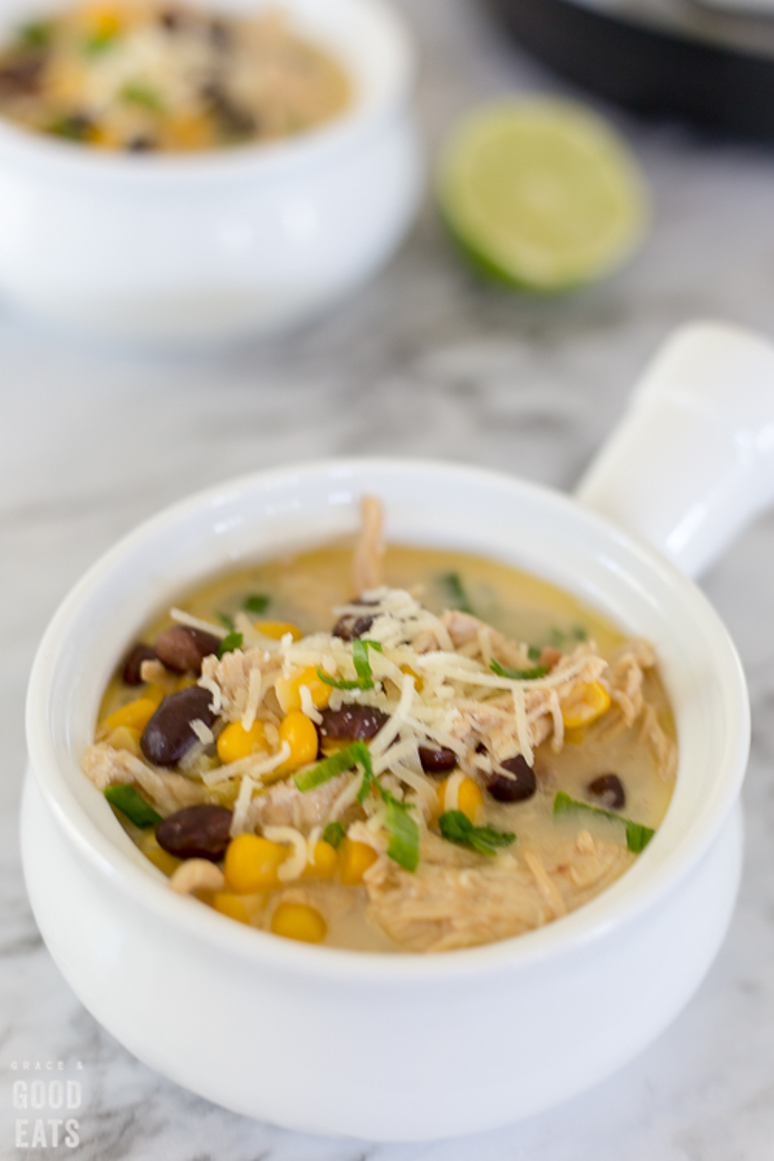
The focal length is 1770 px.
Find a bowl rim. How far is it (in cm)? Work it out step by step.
Location: (386, 965)
Opposite edges: (33, 742), (739, 785)
Span in the image = sqrt((739 - 33)^2 + (785 - 742)^2) = 707 px
Actual span: about 10.3 cm
Distance from the camera = focal length * actual span / span in the image = 1770 * 10.3 / 707 = 25.8 cm
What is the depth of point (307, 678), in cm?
28.5
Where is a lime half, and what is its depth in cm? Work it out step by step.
Location: (542, 194)
Opposite edges: (446, 147), (640, 240)
Span in the image = sqrt((640 - 446)^2 + (240 - 147)^2) = 215 px
Actual span: about 5.9 cm
Distance from the camera = focal length * actual span / span in the image = 1770 * 5.9 / 215 = 48.6 cm
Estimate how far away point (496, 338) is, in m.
0.469
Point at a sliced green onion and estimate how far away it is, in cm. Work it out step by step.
Location: (632, 827)
Opposite edges: (556, 796), (649, 839)
Span in the image = sqrt((649 - 556)^2 + (839 - 796)^2) = 102 px
Actual span: about 1.6 cm
Distance from the camera = focal length * actual span / span in the image = 1770 * 1.6 / 102 = 27.8 cm
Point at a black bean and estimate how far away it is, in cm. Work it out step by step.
Location: (175, 725)
Opposite edges: (149, 760), (205, 689)
Span in the image = sqrt((205 - 149)^2 + (760 - 689)^2) = 90 px
Actual span: about 1.4 cm
Distance from the camera = focal length * actual span / span in the image = 1770 * 1.4 / 90 = 27.5 cm
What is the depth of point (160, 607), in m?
0.314
